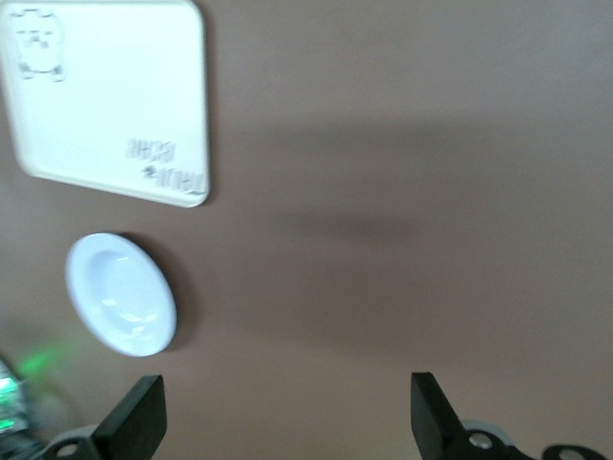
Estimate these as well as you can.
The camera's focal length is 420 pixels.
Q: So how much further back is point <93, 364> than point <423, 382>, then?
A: Estimated 70.6 centimeters.
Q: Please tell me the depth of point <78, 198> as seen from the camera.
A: Close to 70.3 centimeters.
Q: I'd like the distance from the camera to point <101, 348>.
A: Close to 81.4 centimeters.
